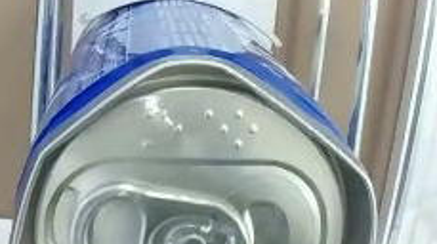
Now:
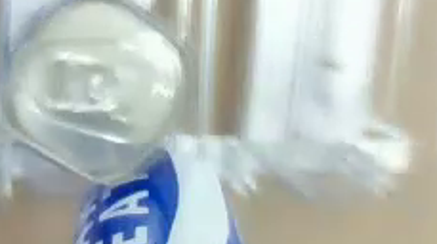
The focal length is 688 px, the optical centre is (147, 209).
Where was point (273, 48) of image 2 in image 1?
out of view
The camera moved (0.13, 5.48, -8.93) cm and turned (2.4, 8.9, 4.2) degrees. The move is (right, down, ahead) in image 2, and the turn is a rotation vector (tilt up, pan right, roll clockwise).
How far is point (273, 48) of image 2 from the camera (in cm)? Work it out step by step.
Same point in image 1: out of view, so can't triangulate
Depth ~ 32.7 cm
